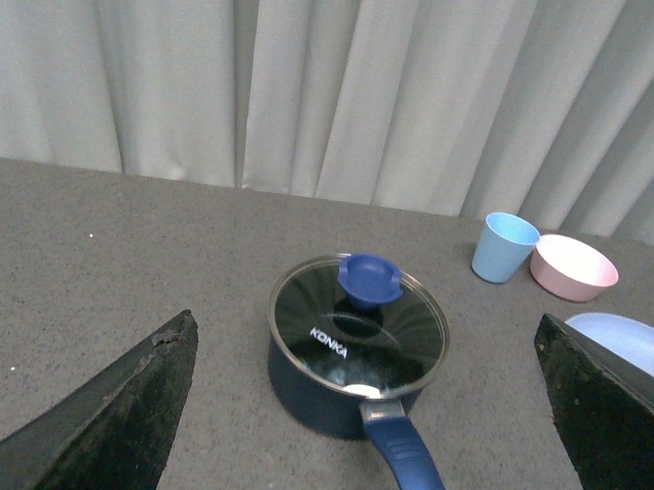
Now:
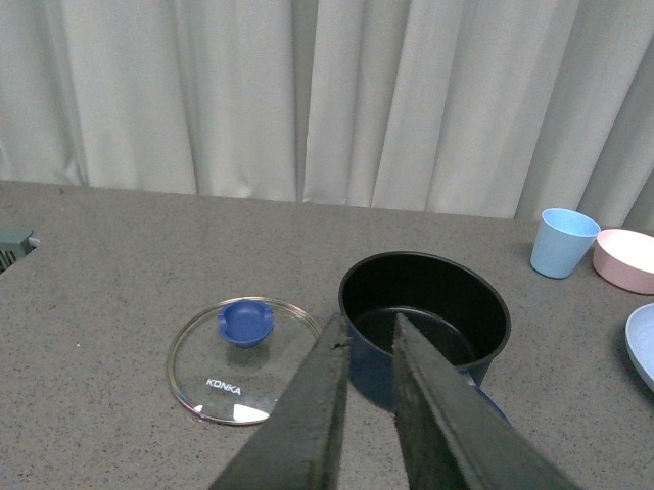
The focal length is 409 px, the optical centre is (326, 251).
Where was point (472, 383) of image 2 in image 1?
[401, 413]
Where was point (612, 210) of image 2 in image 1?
[552, 212]
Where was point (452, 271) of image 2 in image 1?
hidden
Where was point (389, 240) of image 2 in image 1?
[331, 235]
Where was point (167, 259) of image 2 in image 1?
[79, 250]
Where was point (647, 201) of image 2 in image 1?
[583, 206]
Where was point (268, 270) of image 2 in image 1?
[196, 266]
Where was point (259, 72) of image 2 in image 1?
[193, 41]
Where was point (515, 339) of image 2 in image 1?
[452, 349]
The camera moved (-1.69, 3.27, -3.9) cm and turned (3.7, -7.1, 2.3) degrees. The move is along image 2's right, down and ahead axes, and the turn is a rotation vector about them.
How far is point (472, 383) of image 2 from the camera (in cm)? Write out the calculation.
In image 1: (401, 413)
Lens distortion: small
Without the rotation = (401, 413) rotated by (-3.7, 7.1, -2.3) degrees = (465, 446)
Parallax in y = 446 - 383 = 63 px
Pixels from centre = 446 - 251 = 195 px
Depth = (focal length × move down - pixels from centre × move ahead) / parallax = (409 × 3.27 - 195 × (-3.9)) / 63 = (1337.43 - (-760.5)) / 63 = 2097.93 / 63 = 33.3 cm
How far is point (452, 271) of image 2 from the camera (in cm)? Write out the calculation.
In image 1: hidden, so can't triangulate
Depth ≈ 45.6 cm
